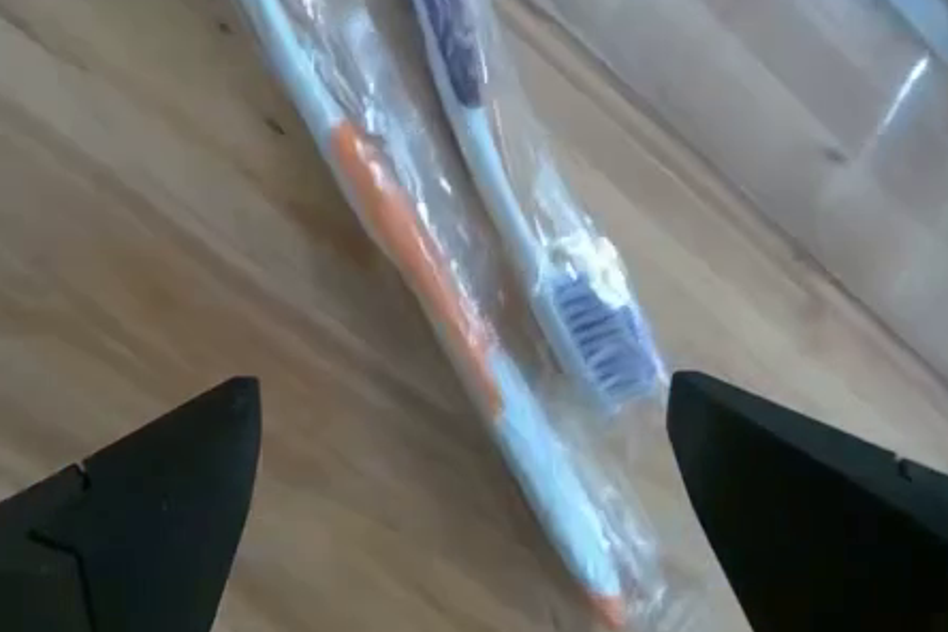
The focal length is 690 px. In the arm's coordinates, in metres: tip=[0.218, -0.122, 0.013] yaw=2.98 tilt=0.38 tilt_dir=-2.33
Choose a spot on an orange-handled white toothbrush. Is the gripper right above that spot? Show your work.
Orange-handled white toothbrush: at (445, 291)
Spot straight below the gripper: (435, 365)
Error right in the image ≈ 0.001 m
Error up in the image ≈ 0.015 m
Image right, in the arm's axes = (cos(yaw), sin(yaw)) = (cos(2.98), sin(2.98)) = (-0.987, 0.161)
Image up, in the arm's axes = (-sin(yaw), cos(yaw)) = (-0.161, -0.987)
Move = error right · image right + error up · image up = 0.001 · (-0.987, 0.161) + 0.015 · (-0.161, -0.987) = (-0.003, -0.015) m
Goal = tip + move = (0.218, -0.122) + (-0.003, -0.015) = (0.215, -0.137) m
Distance to move = √((-0.003)² + (-0.015)²) = 0.015 m
Lined up (within 0.02 m)? 0.015 < 0.02, so yes
